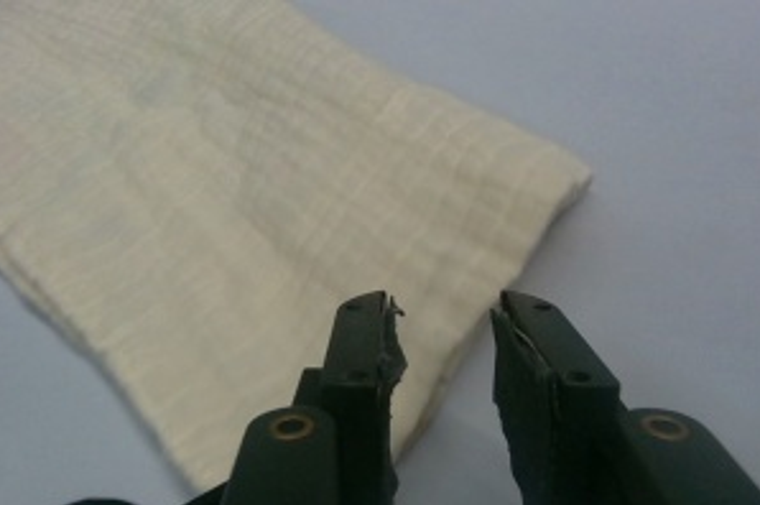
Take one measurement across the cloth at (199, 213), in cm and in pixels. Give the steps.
True size ≈ 14.3 cm
Edge pixels: (70, 338), (362, 56)
Size in the image = √((362 - 70)² + (338 - 56)²) = 406 px
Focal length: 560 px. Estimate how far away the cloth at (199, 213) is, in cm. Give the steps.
Depth = focal length × true size / size in the image = 560 × 14.3 / 406 = 19.7 cm
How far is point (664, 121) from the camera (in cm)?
18.6
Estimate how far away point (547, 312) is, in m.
0.094
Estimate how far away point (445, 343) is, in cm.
14.0
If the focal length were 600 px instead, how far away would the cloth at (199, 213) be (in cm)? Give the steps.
Depth = focal length × true size / size in the image = 600 × 14.3 / 406 = 21.1 cm
